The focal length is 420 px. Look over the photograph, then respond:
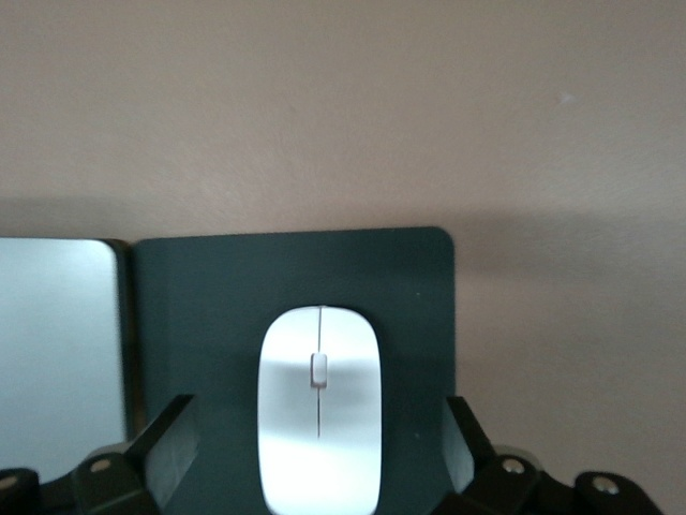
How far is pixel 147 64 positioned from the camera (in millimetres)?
195

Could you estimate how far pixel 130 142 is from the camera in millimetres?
199

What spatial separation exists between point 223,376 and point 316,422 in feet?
0.176

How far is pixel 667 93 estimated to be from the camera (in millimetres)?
191

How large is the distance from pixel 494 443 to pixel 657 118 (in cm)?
17.5

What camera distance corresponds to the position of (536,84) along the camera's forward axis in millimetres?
192

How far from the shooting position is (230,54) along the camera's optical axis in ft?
0.636

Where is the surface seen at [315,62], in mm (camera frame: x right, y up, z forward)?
(-14, 93, 193)

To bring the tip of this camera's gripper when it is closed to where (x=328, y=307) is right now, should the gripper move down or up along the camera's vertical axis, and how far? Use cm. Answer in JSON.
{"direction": "up", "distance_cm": 4.1}

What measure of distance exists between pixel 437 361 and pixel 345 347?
48mm

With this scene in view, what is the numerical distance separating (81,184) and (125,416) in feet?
0.383

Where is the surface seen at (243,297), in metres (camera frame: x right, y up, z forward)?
(-0.051, -0.018, 0.205)

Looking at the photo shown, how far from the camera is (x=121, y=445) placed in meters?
0.202

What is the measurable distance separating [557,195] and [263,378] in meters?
0.165

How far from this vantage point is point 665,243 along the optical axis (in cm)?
19.8

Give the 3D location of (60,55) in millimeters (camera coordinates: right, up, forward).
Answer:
(-136, 98, 196)

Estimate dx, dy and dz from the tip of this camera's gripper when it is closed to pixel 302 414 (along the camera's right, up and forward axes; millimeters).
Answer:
(-10, -9, 30)

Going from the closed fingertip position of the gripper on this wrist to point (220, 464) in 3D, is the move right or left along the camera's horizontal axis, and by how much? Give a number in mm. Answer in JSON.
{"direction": "left", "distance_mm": 56}

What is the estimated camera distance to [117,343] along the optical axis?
198 mm

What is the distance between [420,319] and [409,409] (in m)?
0.047

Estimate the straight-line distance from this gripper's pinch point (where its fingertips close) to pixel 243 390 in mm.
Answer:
63

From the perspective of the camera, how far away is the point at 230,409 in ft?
0.696
